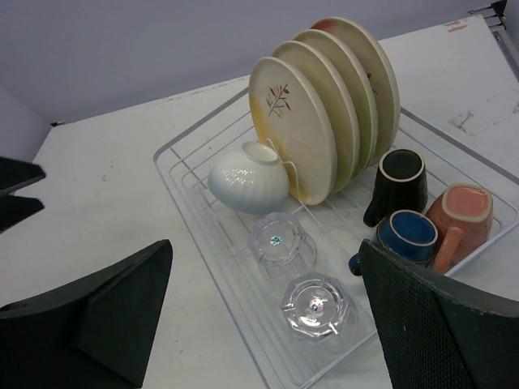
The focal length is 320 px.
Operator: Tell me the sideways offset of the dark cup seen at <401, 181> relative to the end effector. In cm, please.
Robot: right by 15.4
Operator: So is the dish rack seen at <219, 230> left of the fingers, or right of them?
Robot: left
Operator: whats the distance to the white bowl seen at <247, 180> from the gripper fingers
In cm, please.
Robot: 27.5
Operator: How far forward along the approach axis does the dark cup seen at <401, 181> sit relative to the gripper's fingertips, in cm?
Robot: 16.4
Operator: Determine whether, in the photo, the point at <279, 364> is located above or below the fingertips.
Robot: below
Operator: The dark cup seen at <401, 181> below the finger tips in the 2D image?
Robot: no
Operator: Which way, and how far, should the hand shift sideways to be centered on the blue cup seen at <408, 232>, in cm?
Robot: right by 14.9
